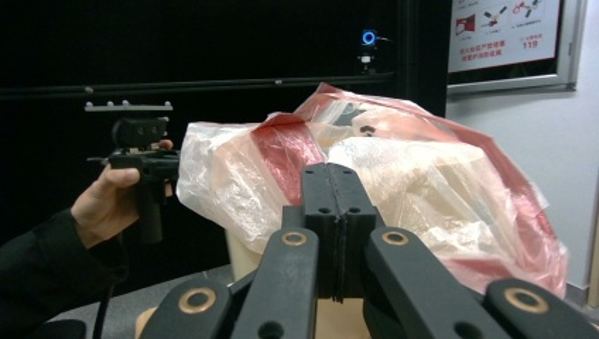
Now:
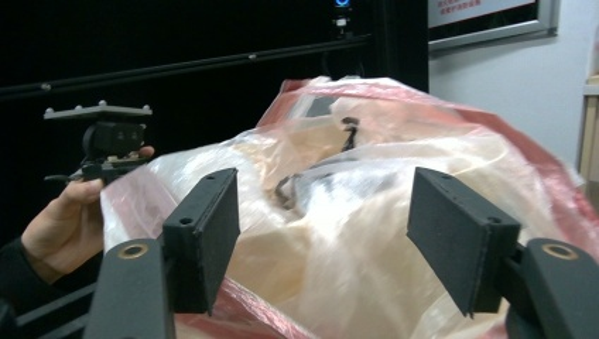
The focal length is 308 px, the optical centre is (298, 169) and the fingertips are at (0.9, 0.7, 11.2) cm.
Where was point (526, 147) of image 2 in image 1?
[508, 171]
